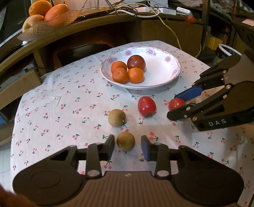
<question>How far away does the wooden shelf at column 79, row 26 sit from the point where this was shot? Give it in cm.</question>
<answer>Roughly 26.9 centimetres</answer>
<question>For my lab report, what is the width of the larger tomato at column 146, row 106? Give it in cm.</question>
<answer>Roughly 2.9 centimetres</answer>
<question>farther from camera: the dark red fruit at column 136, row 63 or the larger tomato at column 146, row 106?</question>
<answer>The dark red fruit</answer>
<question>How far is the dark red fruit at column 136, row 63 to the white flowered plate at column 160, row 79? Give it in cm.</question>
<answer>Roughly 6.3 centimetres</answer>
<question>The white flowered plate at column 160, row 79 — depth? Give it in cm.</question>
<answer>Roughly 24.7 centimetres</answer>
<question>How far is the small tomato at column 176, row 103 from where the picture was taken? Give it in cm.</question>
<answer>Roughly 17.6 centimetres</answer>
